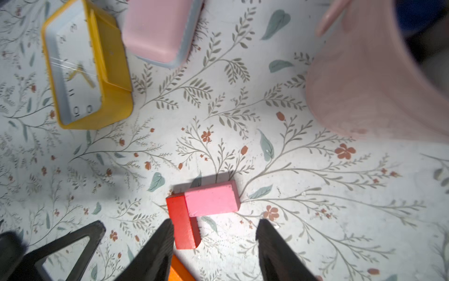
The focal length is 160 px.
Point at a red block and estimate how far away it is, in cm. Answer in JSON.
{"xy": [187, 238], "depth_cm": 18.7}
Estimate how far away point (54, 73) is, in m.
0.22
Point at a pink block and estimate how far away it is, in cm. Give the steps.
Pixel: (214, 199)
Edges: (186, 204), (238, 195)
Span in pixels = sqrt((238 - 186)^2 + (204 - 195)^2) = 53 px
Physical span ≈ 6.2 cm
Depth = focal length * physical span / span in pixels = 160 * 6.2 / 53 = 18.7 cm
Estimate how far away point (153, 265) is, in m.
0.07
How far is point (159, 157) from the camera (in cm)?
21.4
